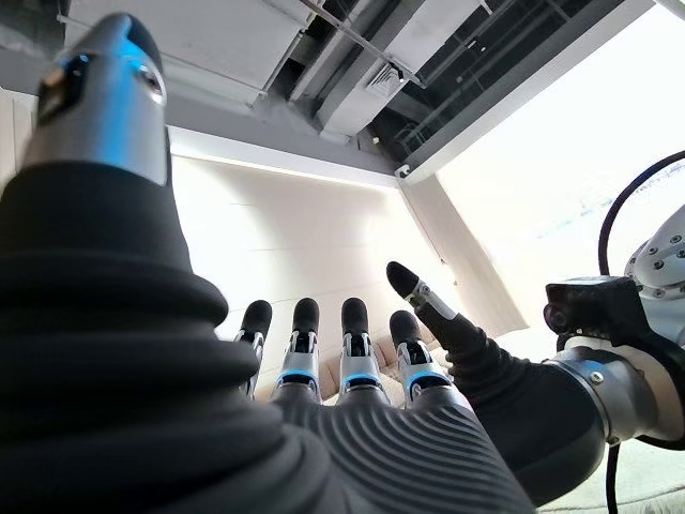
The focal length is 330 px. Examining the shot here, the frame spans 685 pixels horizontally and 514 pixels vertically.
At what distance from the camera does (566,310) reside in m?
0.187

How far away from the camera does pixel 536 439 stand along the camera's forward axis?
147mm

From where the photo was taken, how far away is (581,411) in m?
0.153

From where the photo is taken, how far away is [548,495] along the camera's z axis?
14.1 centimetres

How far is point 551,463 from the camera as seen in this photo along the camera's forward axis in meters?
0.143

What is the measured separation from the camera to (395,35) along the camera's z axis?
281.7 cm

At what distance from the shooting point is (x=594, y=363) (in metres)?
0.167

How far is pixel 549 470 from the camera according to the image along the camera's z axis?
14.2 centimetres

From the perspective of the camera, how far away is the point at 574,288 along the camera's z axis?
18.3 centimetres

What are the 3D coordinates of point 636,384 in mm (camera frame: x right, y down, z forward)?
(147, 68, 158)

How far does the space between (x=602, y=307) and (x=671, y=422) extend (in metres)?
0.053

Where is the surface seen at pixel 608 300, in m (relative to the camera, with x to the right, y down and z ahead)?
(0.148, 0.032, 0.175)

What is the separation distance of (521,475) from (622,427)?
0.057 metres

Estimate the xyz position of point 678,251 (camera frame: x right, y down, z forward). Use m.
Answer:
(0.197, 0.008, 0.188)

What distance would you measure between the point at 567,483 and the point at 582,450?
15mm
